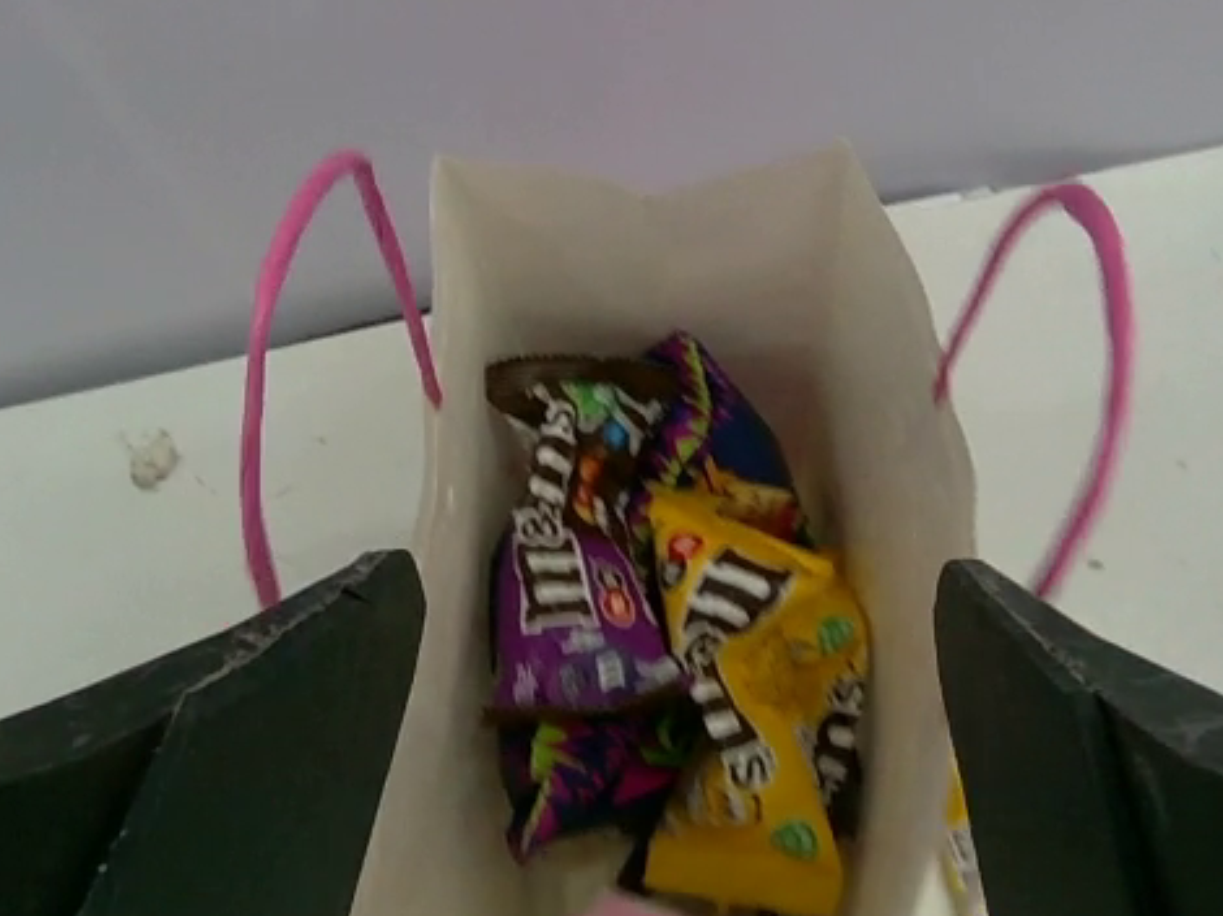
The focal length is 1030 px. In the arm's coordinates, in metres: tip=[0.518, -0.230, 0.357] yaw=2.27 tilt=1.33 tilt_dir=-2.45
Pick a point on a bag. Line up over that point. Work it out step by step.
Bag: at (776, 261)
Going straight down, the gripper lands at: (675, 777)
Error right in the image ≈ 0.027 m
Error up in the image ≈ 0.126 m
Image right, in the arm's axes = (cos(yaw), sin(yaw)) = (cos(2.27), sin(2.27)) = (-0.644, 0.765)
Image up, in the arm's axes = (-sin(yaw), cos(yaw)) = (-0.765, -0.644)
Move = error right × image right + error up × image up = 0.027 × (-0.644, 0.765) + 0.126 × (-0.765, -0.644) = (-0.114, -0.060) m
Goal = tip + move = (0.518, -0.230) + (-0.114, -0.060) = (0.404, -0.290) m
Length of the move = √((-0.114)² + (-0.060)²) = 0.129 m
Lined up already (within 0.02 m)? 0.129 ≥ 0.02, so no
